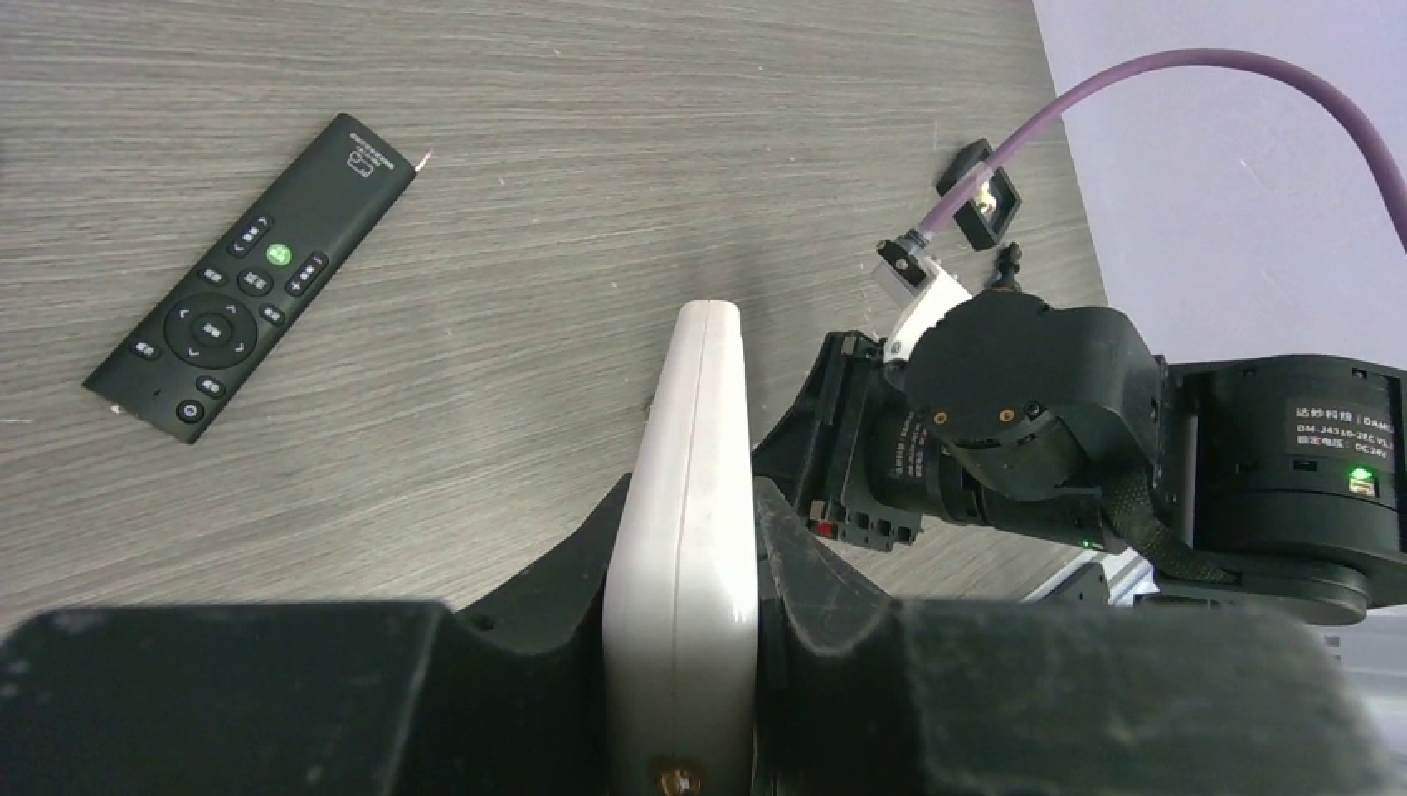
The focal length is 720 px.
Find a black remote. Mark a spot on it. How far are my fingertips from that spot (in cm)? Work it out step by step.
Where the fingertips would meet: at (688, 488), depth ≈ 14.9 cm
Black remote: at (173, 373), depth ≈ 26.4 cm
Ahead = object depth - fingertip depth = 26.4 - 14.9 = 11.5 cm
Right of the fingertips ≈ -19.4 cm
Down from the fingertips ≈ -2.8 cm
Straight-line distance = √(ahead² + right² + down²) = √(11.5² + (-19.4)² + (-2.8)²) = 22.7 cm
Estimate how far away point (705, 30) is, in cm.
46.3
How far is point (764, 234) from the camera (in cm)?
46.9
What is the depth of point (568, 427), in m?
0.369
